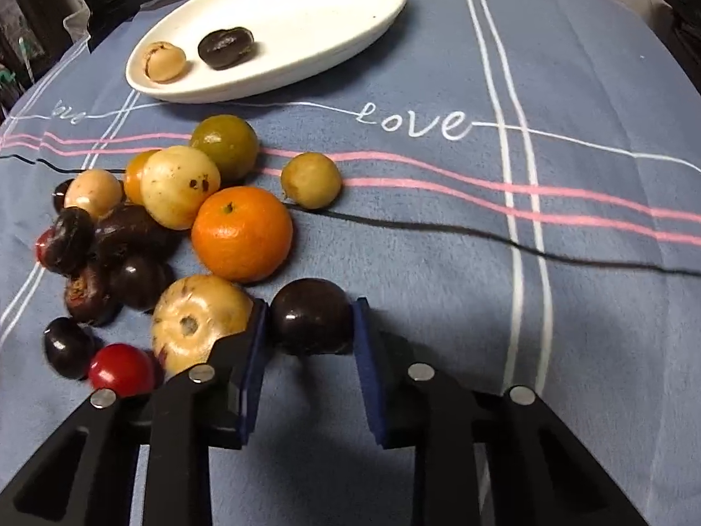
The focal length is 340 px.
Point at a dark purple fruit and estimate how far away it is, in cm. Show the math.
Pixel: (312, 319)
Edge pixels: (270, 318), (352, 314)
Apparent size = √((352 − 270)² + (318 − 314)²) = 82 px
Physical size ≈ 2.8 cm
Depth = focal length × physical size / apparent size = 340 × 2.8 / 82 = 11.6 cm
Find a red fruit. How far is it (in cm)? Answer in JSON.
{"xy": [124, 369], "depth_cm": 12.0}
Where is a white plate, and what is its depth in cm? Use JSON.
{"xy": [309, 14], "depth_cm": 27.4}
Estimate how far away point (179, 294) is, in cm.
12.5
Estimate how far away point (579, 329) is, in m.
0.100
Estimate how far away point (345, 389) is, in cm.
11.7
